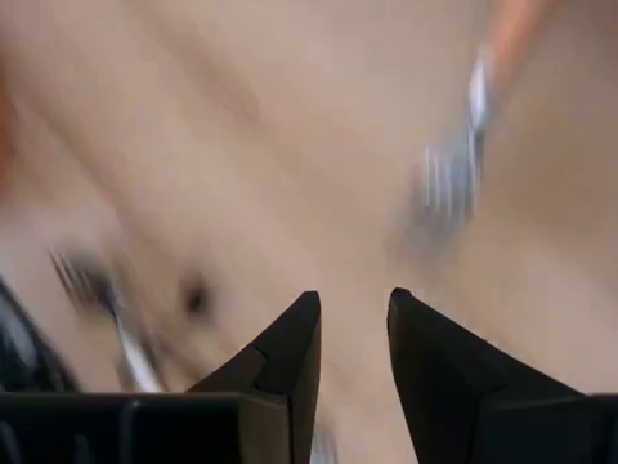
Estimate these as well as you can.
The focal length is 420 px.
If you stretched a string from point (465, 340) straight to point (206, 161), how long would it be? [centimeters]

21.2 cm

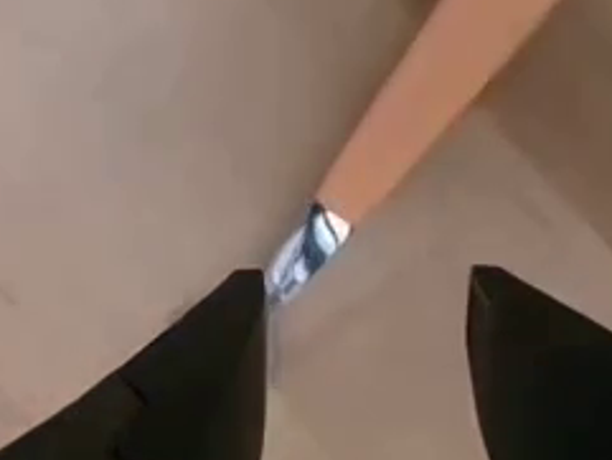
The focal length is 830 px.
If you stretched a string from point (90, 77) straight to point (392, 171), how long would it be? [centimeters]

5.9 cm

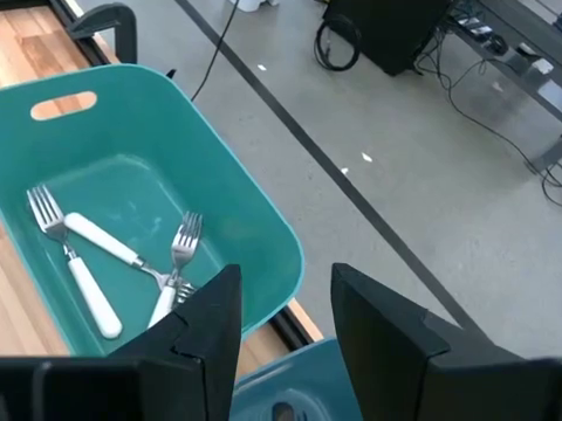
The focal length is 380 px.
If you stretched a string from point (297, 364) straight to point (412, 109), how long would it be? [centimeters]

217.9 cm

